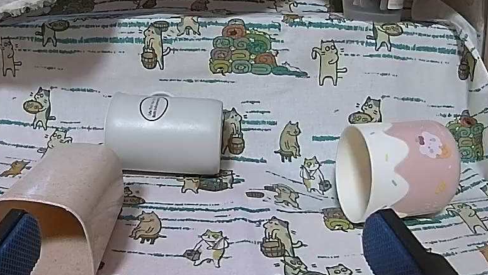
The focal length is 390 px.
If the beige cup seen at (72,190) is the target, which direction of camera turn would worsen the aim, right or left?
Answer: right
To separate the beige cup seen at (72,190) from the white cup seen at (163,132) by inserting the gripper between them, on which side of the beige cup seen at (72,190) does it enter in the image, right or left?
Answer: right
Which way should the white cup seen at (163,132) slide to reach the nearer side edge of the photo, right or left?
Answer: left
